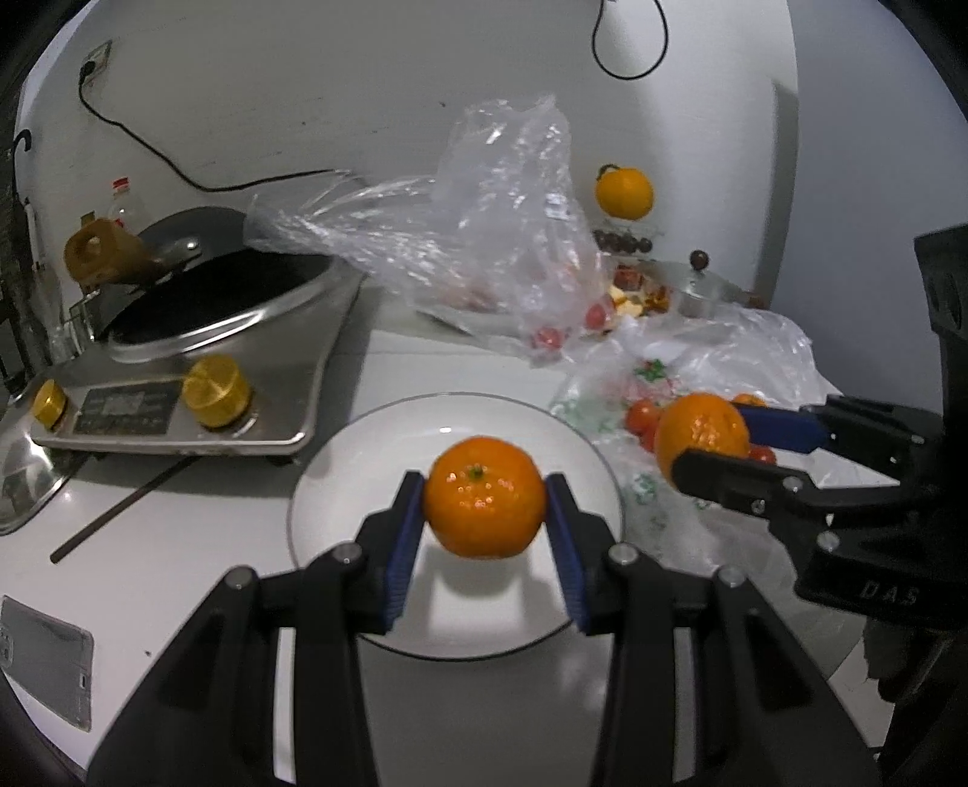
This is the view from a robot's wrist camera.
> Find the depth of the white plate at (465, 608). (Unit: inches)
roughly 6.2 inches
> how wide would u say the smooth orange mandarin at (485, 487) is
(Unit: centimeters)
roughly 3.7 centimeters
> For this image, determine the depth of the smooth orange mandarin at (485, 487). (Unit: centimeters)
roughly 10.3 centimeters
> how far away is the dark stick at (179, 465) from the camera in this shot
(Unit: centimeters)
roughly 21.9 centimeters
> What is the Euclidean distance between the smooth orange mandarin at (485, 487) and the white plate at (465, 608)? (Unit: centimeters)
roughly 9.4 centimeters
